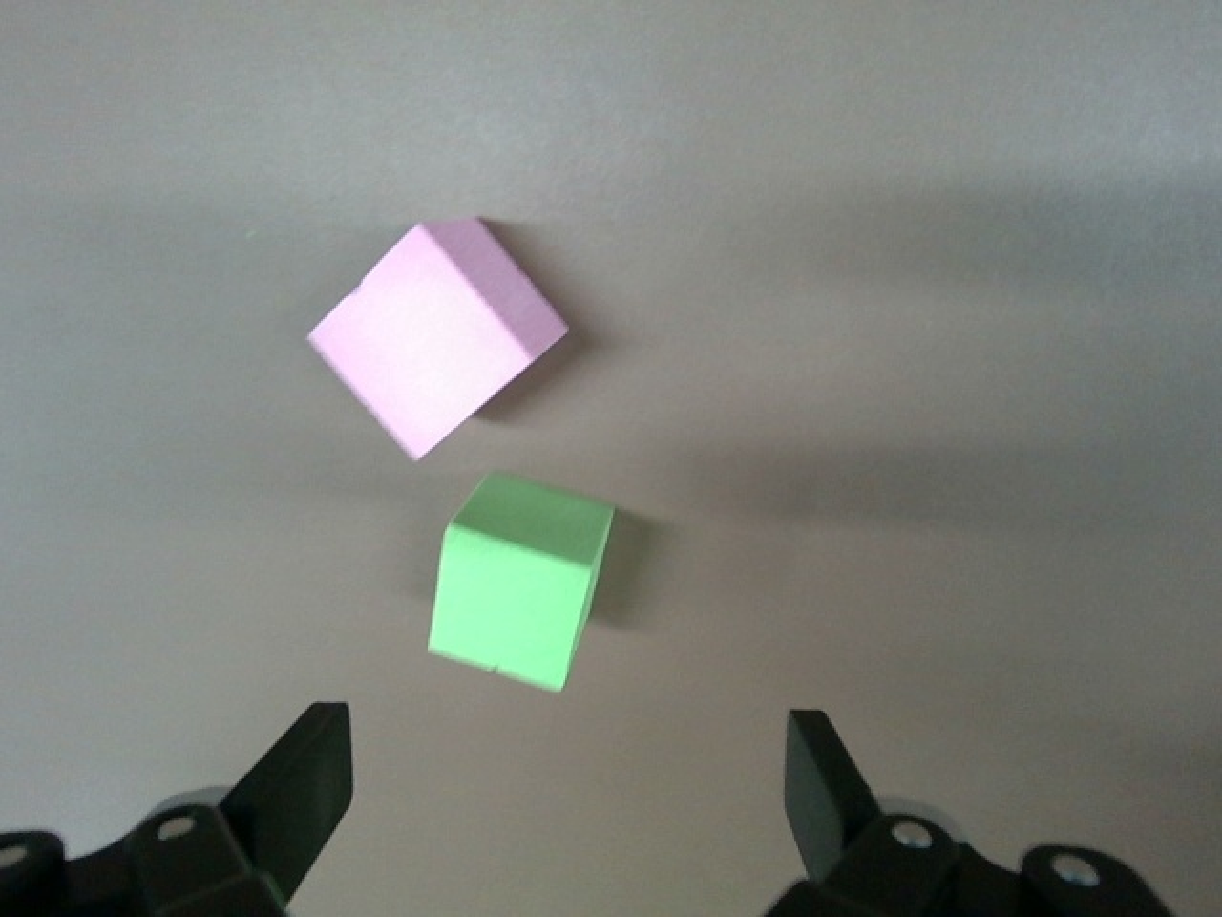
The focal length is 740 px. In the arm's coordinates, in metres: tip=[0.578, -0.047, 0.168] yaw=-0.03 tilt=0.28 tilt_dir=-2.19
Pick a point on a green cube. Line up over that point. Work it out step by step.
Green cube: at (516, 577)
Going straight down, the gripper lands at: (655, 482)
Gap right in the image ≈ -0.048 m
Gap up in the image ≈ -0.020 m
Image right, in the arm's axes = (cos(yaw), sin(yaw)) = (cos(-0.03), sin(-0.03)) = (1.000, -0.030)
Image up, in the arm's axes = (-sin(yaw), cos(yaw)) = (0.030, 1.000)
Move = gap right × image right + gap up × image up = -0.048 × (1.000, -0.030) + (-0.020) × (0.030, 1.000) = (-0.049, -0.019) m
New position = tip + move = (0.578, -0.047) + (-0.049, -0.019) = (0.529, -0.066) m
Distance to move = √((-0.049)² + (-0.019)²) = 0.053 m
Lined up before the move (within 0.02 m)? 0.053 ≥ 0.02, so no
